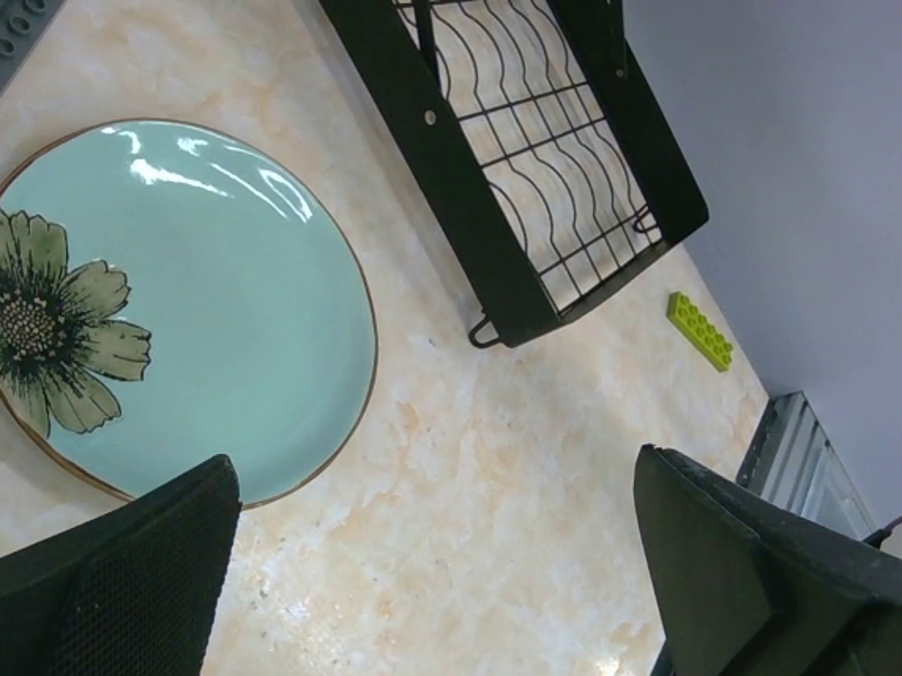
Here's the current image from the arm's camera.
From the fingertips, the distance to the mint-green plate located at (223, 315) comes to two hundred forty-three millimetres.
